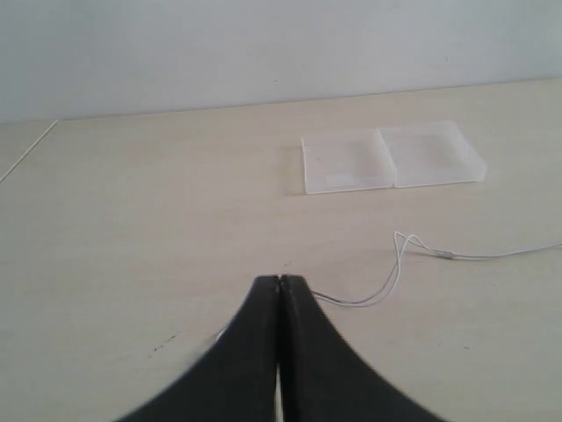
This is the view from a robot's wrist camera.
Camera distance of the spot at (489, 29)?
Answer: 62.3 centimetres
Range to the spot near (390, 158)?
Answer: 50.6 centimetres
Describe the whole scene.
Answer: A light wooden surface stands against a pale wall. A shallow, whitish, see-through tray with two sections sits towards the back, and a thin pale cord curves across the surface. Dark gripper fingers reach in from the bottom of the view.
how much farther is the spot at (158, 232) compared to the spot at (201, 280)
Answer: 6.0 centimetres
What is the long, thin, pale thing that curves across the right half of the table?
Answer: A cable or cord
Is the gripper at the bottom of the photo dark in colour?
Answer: Yes, the gripper is dark, almost black.
